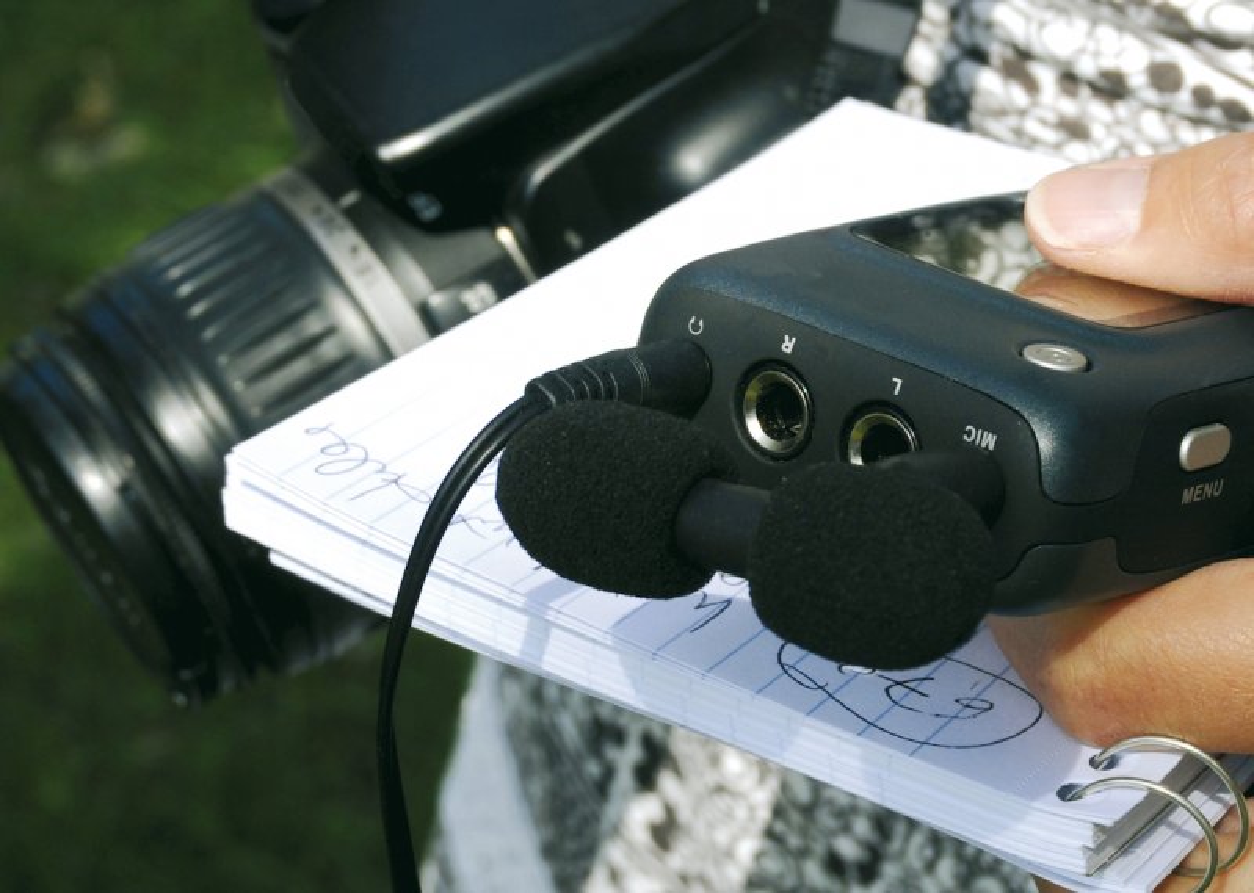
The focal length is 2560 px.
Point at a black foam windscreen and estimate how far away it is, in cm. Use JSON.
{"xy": [870, 567], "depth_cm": 32.0}
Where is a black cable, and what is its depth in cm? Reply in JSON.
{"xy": [549, 389], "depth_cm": 36.6}
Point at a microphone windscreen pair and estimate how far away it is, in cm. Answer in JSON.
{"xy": [798, 544], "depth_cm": 32.2}
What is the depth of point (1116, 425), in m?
0.348
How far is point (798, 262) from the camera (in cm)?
37.2
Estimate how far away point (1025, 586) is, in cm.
35.2
